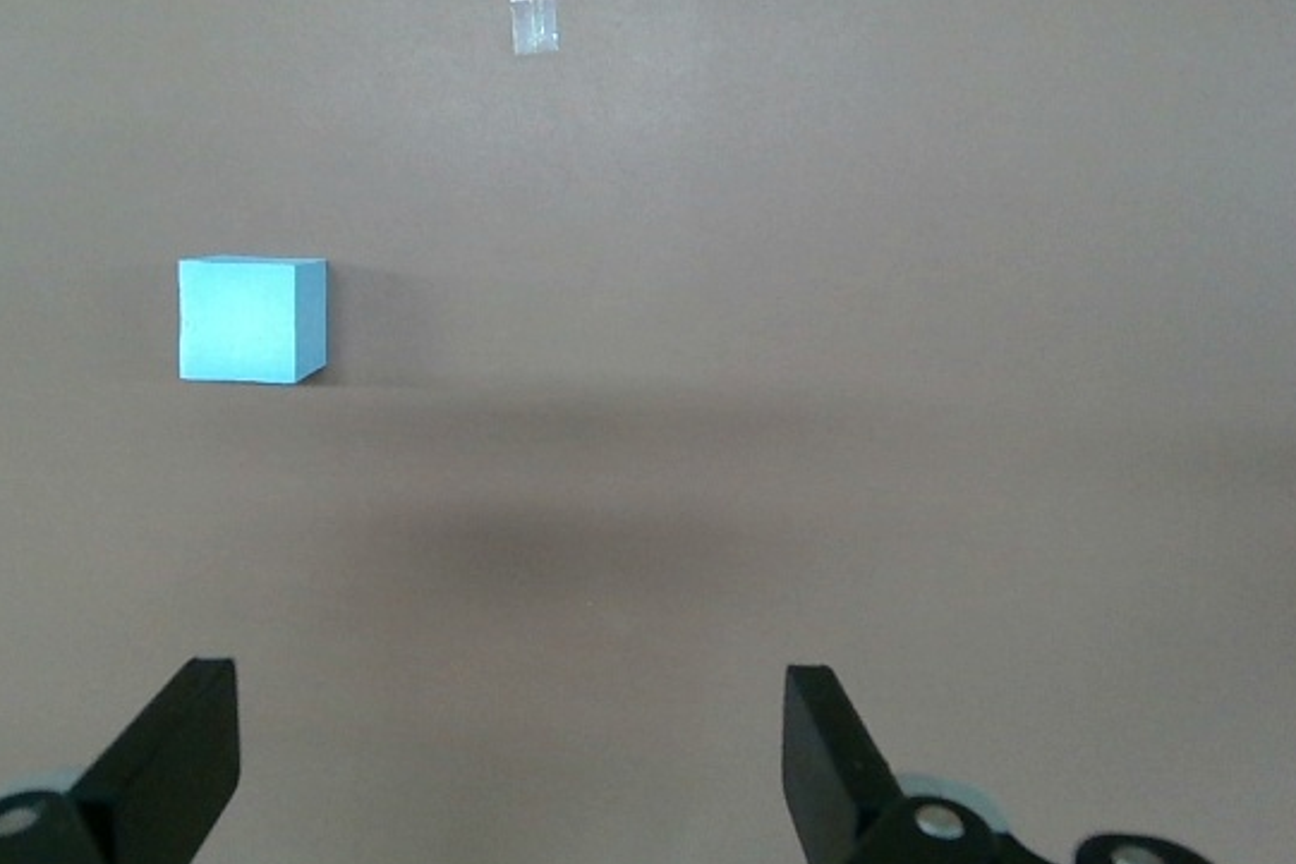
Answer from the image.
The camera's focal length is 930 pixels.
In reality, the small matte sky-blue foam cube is 76 mm wide.
